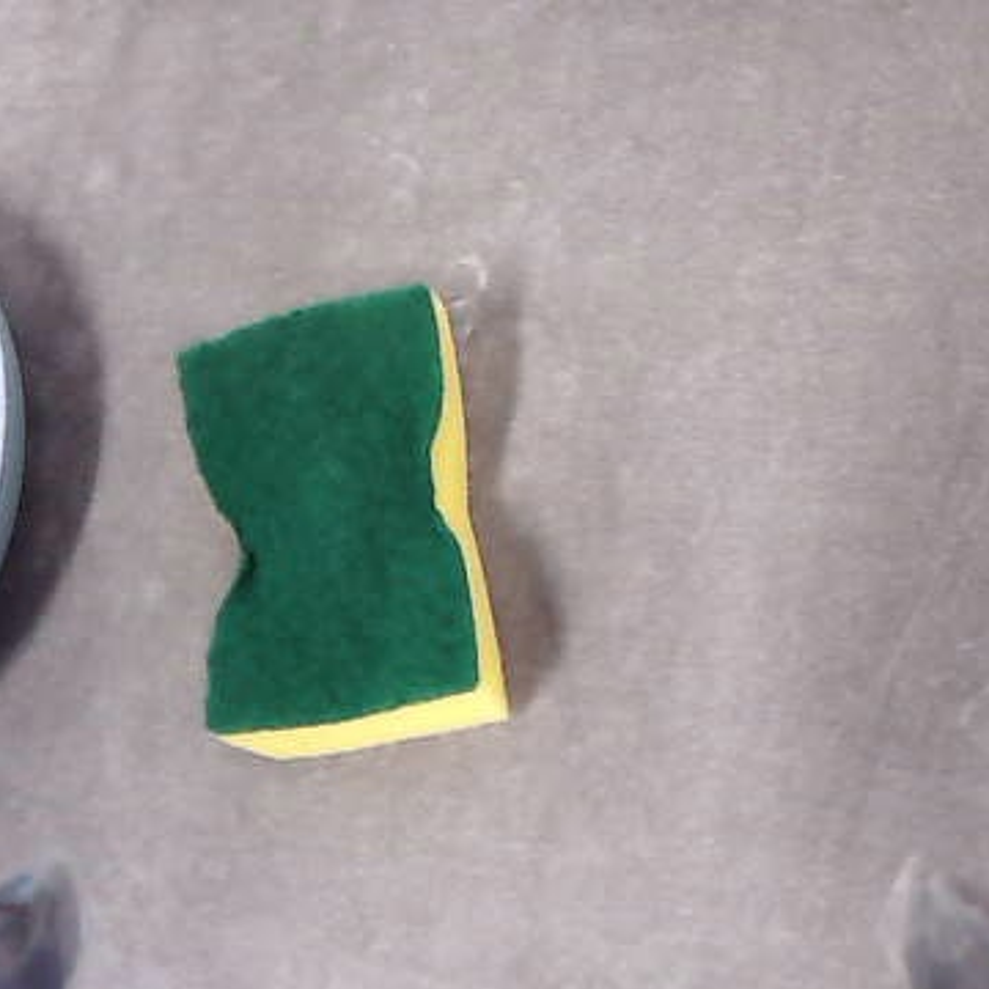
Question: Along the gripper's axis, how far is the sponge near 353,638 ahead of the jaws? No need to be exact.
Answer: Looks like 0.13 meters.

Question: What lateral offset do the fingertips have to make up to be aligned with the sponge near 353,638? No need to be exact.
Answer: That's 0.03 meters left.

